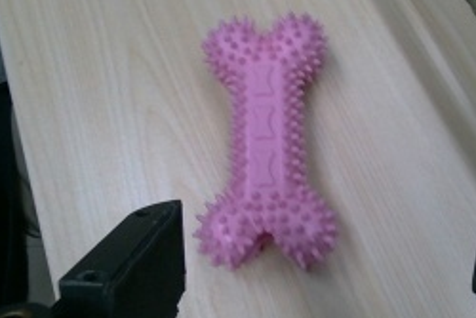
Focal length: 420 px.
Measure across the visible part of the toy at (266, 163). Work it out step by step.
Physical size: about 9.6 cm
Opposite edges: (266, 31), (266, 240)
Size in the image = 240 - 31 = 209 px
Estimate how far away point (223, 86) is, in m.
0.21
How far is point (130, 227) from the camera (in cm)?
8.3
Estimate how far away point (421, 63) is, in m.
0.21
